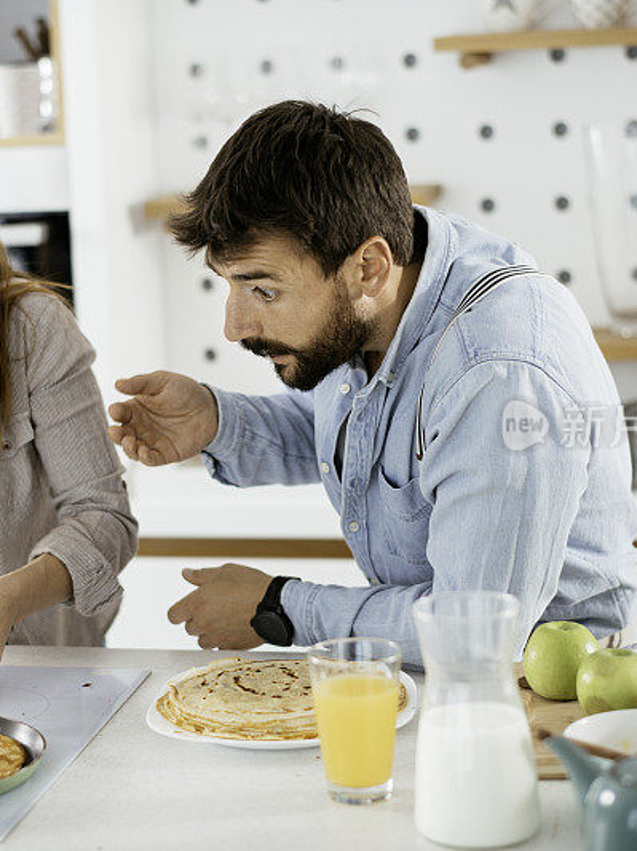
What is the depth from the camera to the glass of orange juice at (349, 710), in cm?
127.7
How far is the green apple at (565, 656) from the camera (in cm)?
141.7
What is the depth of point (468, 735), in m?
1.173
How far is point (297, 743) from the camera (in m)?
1.447
